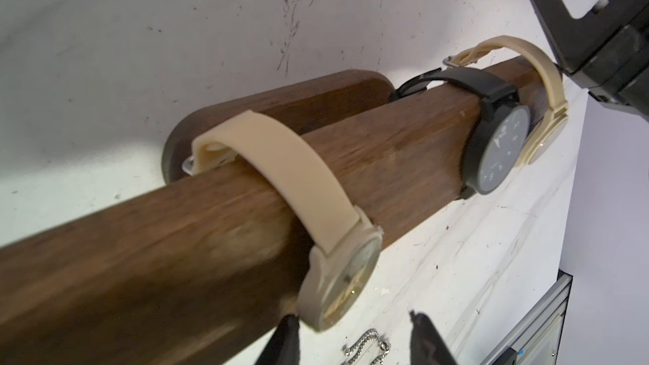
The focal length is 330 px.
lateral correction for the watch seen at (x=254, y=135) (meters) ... 0.027 to the left
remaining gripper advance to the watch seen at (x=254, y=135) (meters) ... 0.014
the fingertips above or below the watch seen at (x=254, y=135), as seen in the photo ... below
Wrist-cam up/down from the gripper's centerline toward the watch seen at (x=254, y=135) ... up
